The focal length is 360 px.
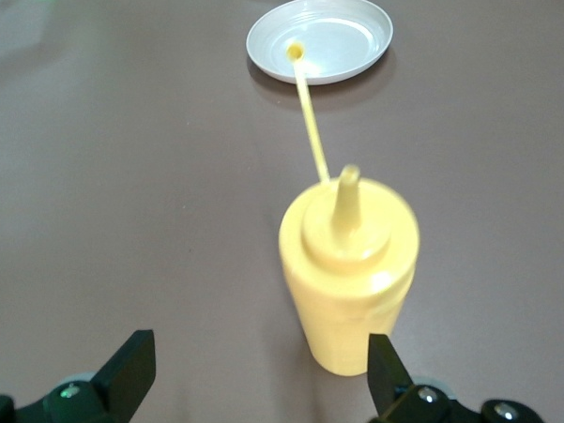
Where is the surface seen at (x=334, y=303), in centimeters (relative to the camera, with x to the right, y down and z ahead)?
(2.1, 3.7, 14.8)

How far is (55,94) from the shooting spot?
543 mm

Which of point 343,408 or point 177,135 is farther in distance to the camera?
point 177,135

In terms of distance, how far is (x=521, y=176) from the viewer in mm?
346

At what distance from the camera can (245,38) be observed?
549mm

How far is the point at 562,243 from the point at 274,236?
9.92 inches

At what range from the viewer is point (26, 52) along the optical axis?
0.624 meters

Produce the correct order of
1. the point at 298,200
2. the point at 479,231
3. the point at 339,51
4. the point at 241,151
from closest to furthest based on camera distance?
the point at 298,200 < the point at 479,231 < the point at 241,151 < the point at 339,51

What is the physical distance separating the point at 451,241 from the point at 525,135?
157mm

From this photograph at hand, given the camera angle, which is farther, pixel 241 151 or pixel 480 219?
pixel 241 151

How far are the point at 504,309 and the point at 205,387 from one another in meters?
0.244

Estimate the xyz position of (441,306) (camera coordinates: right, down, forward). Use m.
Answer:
(0.129, 0.077, 0.291)

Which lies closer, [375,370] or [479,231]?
[375,370]

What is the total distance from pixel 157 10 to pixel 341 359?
0.663 meters

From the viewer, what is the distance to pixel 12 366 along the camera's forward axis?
0.320m

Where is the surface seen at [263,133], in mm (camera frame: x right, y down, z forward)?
(-22, -92, 430)

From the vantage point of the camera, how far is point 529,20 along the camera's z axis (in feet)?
1.568

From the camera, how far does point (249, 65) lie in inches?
20.14

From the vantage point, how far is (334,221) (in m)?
0.146

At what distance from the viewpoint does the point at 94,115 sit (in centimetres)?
49.9

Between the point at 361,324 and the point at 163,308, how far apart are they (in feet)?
0.720

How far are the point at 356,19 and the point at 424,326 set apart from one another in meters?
0.437

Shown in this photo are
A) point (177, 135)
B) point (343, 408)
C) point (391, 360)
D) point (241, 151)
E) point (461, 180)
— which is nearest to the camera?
point (391, 360)
